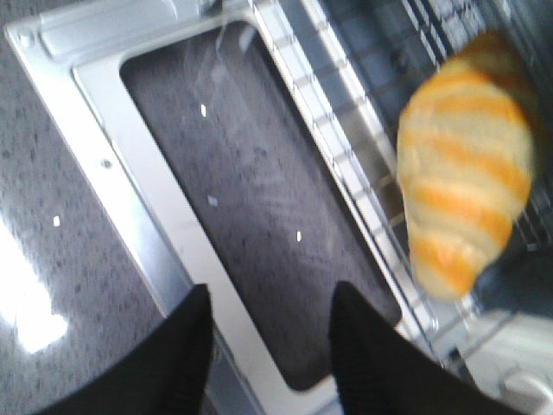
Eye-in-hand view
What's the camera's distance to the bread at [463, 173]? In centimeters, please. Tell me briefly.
The z-distance from the camera to the bread at [463, 173] is 20.4 centimetres.

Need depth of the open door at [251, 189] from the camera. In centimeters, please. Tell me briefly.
The open door at [251, 189] lies at roughly 28.0 centimetres from the camera.

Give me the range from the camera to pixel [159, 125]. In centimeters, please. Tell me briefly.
Pixel [159, 125] sits 26.2 centimetres from the camera.

